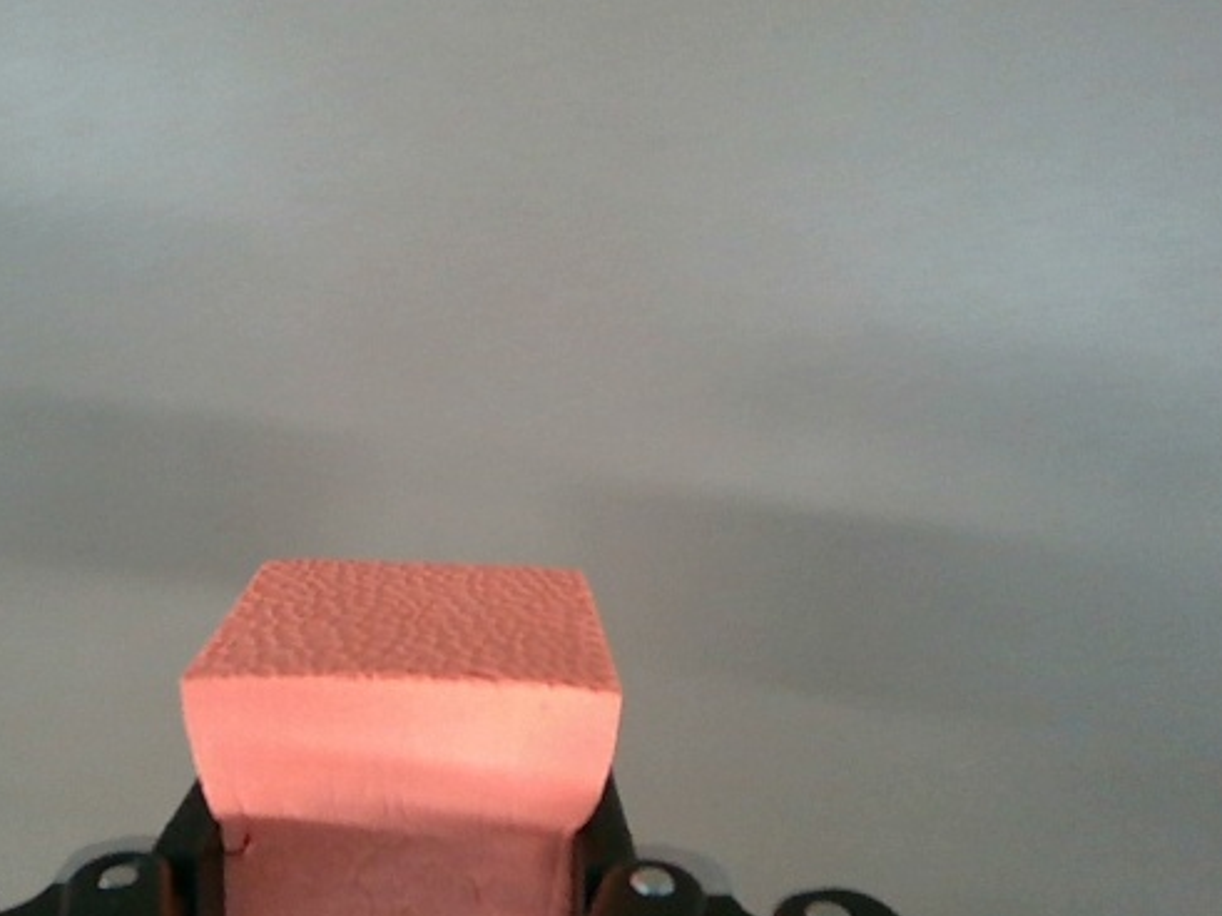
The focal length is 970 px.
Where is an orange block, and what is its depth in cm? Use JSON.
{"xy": [404, 723], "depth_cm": 12.9}
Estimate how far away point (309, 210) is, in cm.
34.9
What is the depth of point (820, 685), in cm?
37.4
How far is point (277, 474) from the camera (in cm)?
37.2
